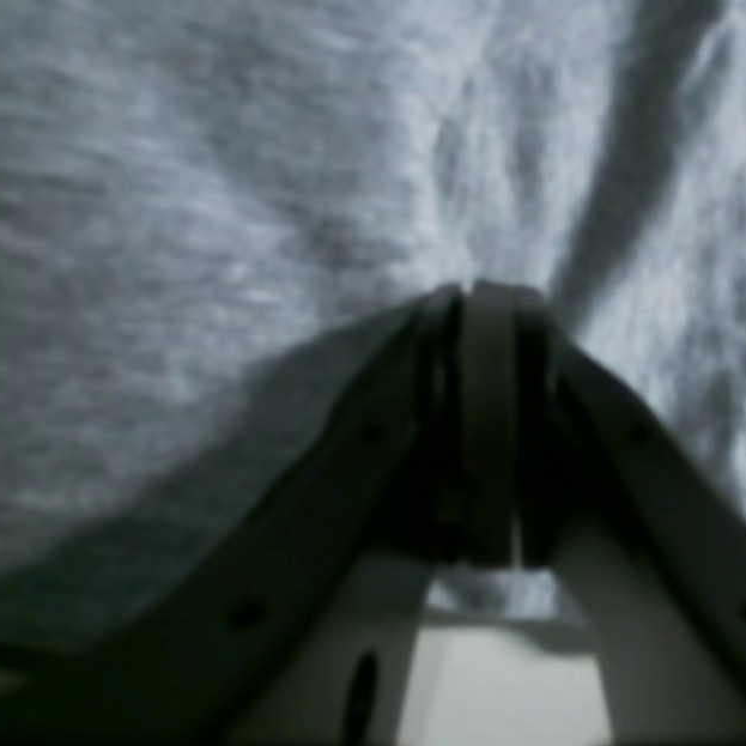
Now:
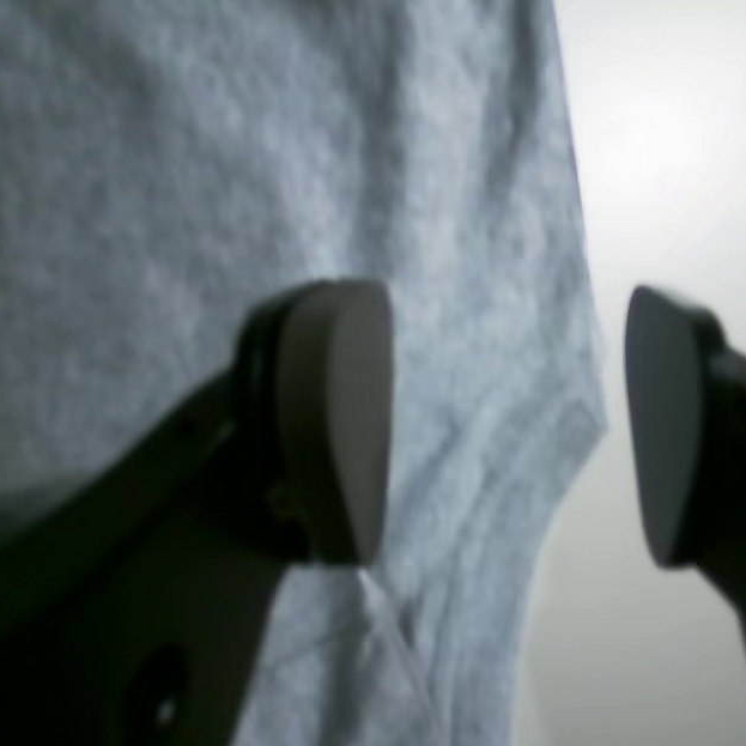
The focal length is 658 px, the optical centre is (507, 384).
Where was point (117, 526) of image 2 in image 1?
on the gripper
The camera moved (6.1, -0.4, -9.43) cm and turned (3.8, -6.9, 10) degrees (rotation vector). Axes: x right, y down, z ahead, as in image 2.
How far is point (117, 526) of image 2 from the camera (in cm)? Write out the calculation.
Match in image 1: it moves with the camera, so can't triangulate
Depth by eye ≈ 6.5 cm
